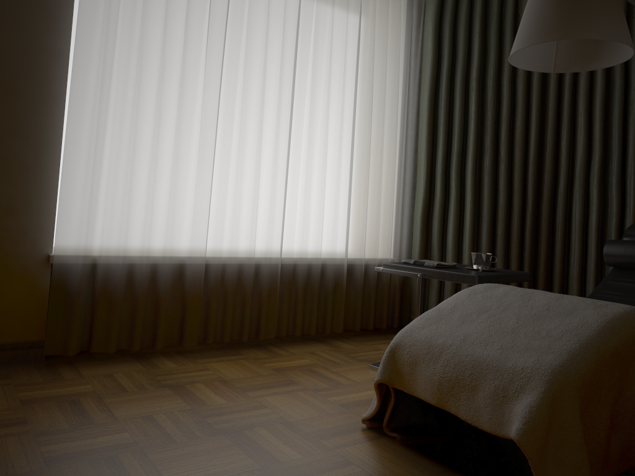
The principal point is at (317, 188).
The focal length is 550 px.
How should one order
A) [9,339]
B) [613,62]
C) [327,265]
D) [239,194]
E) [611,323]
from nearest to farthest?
[611,323], [613,62], [9,339], [239,194], [327,265]

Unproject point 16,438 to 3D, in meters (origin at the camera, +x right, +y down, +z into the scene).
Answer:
(-0.91, 0.75, 1.65)

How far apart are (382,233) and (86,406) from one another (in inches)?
81.2

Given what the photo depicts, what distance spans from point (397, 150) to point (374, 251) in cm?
68

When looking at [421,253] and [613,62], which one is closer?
[613,62]

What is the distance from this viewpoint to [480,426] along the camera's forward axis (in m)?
1.48

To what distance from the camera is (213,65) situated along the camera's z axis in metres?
2.81

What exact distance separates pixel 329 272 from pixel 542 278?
1366mm

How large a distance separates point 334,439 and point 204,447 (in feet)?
1.38

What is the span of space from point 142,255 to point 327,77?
57.9 inches

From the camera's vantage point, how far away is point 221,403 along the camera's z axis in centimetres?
206

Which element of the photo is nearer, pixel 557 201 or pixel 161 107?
pixel 161 107

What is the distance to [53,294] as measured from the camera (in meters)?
2.40

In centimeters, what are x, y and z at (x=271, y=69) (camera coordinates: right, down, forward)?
(-25, -67, 305)

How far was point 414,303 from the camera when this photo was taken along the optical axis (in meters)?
3.54

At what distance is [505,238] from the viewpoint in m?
3.44

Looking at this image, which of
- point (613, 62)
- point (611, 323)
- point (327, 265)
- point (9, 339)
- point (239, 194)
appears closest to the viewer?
point (611, 323)

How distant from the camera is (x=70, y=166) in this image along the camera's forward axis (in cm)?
244

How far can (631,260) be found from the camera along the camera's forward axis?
2.51 m

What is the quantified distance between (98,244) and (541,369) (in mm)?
1960

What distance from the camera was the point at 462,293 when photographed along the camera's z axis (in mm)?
2001

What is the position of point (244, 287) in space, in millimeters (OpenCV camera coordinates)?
(-393, 530, 2927)

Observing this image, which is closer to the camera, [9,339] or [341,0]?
[9,339]
